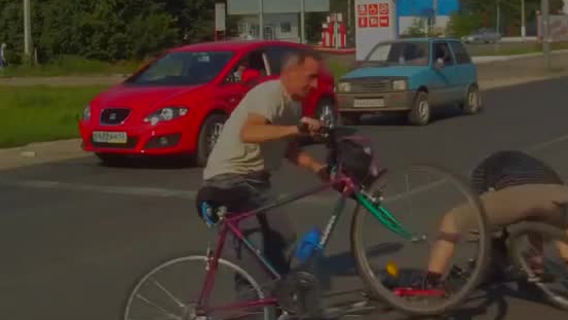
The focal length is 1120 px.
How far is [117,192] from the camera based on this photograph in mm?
13037

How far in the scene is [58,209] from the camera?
38.7 ft

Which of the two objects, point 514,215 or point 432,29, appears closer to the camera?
point 514,215

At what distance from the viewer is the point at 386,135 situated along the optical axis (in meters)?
19.8

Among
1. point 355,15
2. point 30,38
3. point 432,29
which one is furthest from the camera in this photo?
point 432,29

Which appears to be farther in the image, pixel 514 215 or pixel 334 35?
pixel 334 35

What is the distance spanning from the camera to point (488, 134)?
1916 centimetres

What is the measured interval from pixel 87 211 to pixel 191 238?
2.13 meters

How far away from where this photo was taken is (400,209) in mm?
6478

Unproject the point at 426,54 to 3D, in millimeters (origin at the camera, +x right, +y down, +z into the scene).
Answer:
(2883, -2141, 22712)

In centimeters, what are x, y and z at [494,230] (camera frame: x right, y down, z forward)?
(126, 42, 679)

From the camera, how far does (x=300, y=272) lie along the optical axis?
19.1 ft

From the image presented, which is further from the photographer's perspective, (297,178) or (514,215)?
(297,178)

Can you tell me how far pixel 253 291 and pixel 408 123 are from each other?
1637 cm

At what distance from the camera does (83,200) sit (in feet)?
41.0

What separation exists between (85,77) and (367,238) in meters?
44.7

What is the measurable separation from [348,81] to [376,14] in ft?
59.1

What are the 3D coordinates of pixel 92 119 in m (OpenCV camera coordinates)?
(-2.69, -0.56, 15.70)

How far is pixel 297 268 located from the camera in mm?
5965

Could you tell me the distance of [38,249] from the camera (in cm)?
943

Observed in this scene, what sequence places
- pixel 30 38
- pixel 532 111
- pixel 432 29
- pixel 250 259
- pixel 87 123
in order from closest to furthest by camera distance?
pixel 250 259
pixel 87 123
pixel 532 111
pixel 30 38
pixel 432 29

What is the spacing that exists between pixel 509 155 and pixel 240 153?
5.95 feet

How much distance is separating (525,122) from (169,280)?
15785mm
